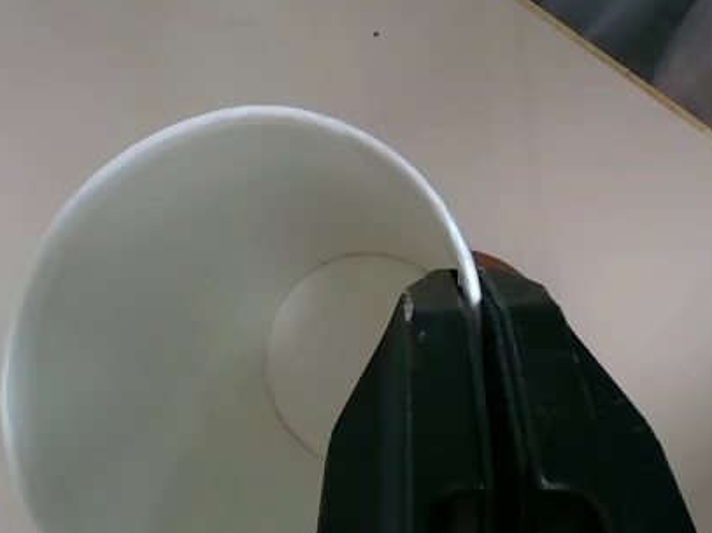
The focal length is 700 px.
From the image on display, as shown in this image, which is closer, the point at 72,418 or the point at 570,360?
the point at 570,360

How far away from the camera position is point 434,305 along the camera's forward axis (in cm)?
7.7

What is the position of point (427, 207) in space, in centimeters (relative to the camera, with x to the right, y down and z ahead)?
(0.9, -0.8, 9.0)

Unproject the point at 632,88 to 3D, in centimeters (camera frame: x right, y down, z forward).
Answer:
(12.2, -7.9, 29.5)

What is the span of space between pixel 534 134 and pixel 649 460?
10.37 inches

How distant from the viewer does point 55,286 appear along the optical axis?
0.10m

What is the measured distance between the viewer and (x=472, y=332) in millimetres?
75

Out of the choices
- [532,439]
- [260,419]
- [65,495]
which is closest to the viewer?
[532,439]

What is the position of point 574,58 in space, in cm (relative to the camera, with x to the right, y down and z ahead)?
(9.9, -9.4, 30.4)

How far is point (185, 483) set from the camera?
0.12m

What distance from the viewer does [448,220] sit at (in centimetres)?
8.6

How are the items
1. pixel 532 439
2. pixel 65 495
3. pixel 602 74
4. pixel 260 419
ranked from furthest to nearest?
pixel 602 74, pixel 260 419, pixel 65 495, pixel 532 439

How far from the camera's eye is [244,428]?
14.5 centimetres

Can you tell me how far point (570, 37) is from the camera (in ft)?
1.00

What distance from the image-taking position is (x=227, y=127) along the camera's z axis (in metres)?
0.09

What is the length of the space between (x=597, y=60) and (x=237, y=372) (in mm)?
232

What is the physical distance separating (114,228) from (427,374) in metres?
0.06

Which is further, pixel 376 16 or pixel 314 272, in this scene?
pixel 376 16

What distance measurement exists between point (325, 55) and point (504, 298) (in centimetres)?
28.8

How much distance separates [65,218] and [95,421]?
3.1 cm

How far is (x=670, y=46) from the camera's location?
456 mm

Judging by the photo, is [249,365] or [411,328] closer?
[411,328]
